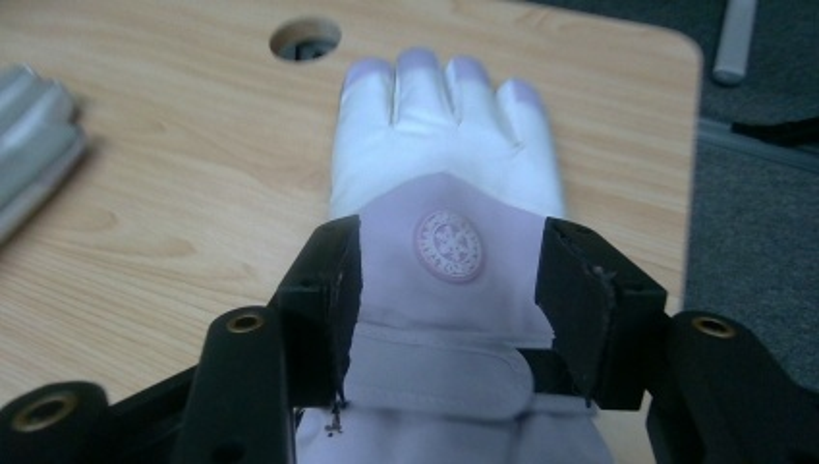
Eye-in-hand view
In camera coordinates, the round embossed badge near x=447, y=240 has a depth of 16.0 cm.
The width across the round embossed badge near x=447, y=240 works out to 2.5 cm.
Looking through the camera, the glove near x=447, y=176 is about 17.5 cm away.
